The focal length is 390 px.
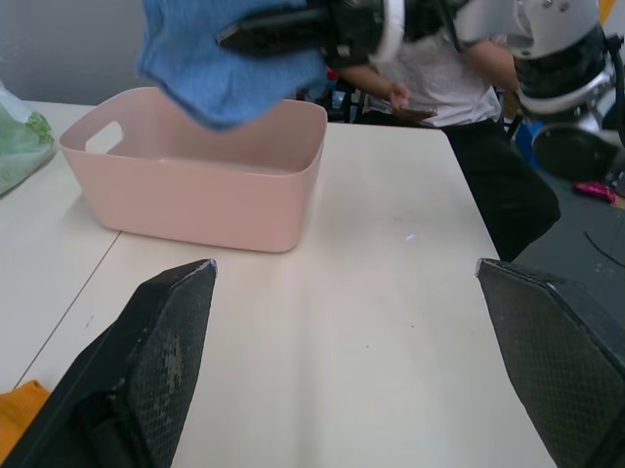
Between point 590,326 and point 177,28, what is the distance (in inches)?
9.77

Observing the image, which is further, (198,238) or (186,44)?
(198,238)

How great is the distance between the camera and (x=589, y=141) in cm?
29.7

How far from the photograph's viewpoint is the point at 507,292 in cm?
8.6

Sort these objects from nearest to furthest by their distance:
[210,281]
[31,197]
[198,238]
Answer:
[210,281] → [198,238] → [31,197]

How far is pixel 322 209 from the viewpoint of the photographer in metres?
0.44

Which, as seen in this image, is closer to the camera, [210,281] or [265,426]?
[210,281]

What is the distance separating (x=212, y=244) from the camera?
0.36 m

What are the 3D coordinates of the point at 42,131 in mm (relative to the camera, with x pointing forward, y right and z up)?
(472, -335, 127)

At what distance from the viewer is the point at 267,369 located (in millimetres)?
282

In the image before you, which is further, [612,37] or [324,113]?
[324,113]

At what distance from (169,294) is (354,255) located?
12.35 inches

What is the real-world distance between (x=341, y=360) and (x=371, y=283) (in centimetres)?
8.5

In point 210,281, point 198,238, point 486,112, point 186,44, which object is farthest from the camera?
point 486,112

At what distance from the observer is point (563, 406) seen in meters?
0.07

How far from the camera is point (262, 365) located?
0.934 feet

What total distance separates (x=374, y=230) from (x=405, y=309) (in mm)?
108

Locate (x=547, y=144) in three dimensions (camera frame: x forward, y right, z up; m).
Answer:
(0.322, 0.200, 0.075)

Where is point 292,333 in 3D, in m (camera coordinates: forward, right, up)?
(0.307, -0.015, -0.080)

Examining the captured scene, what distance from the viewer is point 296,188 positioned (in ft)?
1.06

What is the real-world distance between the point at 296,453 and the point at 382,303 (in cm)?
13.9

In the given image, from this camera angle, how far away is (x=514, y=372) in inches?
3.28

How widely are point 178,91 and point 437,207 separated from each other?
0.31 m
